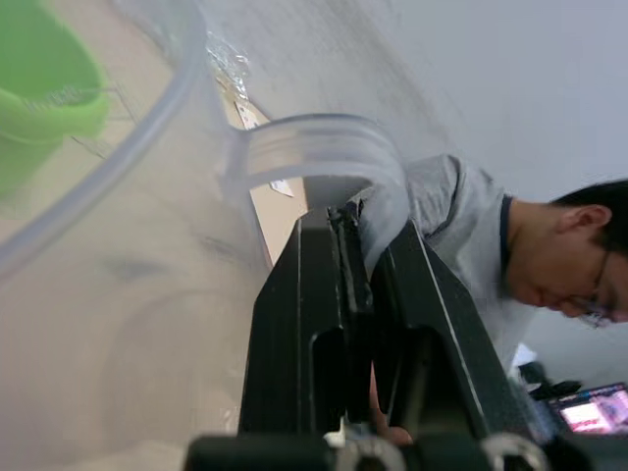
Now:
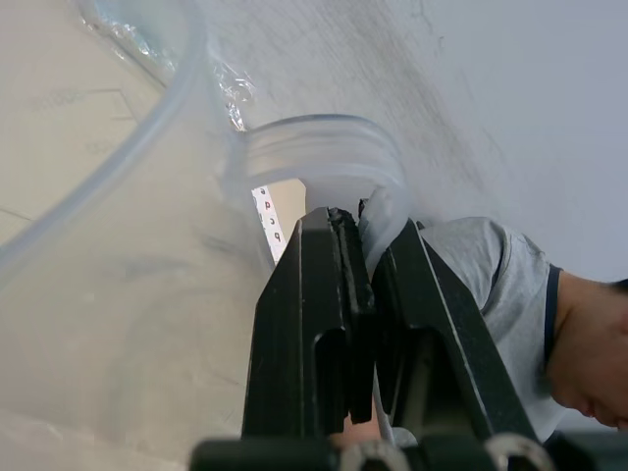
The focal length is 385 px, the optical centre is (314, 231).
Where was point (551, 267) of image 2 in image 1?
[505, 196]
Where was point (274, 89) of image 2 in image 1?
[267, 64]
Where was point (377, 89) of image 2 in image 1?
[351, 59]
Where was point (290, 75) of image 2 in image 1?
[280, 50]
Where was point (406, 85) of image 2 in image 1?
[375, 54]
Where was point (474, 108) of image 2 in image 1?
[432, 70]
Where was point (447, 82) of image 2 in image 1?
[409, 50]
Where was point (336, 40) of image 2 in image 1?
[315, 20]
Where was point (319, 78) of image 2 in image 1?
[303, 52]
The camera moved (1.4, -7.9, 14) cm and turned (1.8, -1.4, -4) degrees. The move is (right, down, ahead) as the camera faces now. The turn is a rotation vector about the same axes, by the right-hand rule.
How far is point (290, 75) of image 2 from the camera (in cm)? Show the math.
Same point in image 1: (280, 50)
Lens distortion: small
With the camera's turn undone = (280, 50) rotated by (-1.8, 1.4, 4) degrees = (302, 63)
Disparity in x = 302 - 290 = 12 px
Pixels from centre = 302 - 314 = -12 px
Depth = (focal length * move right - pixels from centre * move ahead) / disparity = (385 * 1.4 - (-12) * 14) / 12 = (539 - (-168)) / 12 = 707 / 12 = 58.9 cm
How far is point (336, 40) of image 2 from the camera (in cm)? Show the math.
Same point in image 1: (315, 20)
Lens distortion: small
With the camera's turn undone = (315, 20) rotated by (-1.8, 1.4, 4) degrees = (338, 36)
Disparity in y = 36 - 40 = -4 px, too small to triangulate
Estimated depth ≈ 56.8 cm
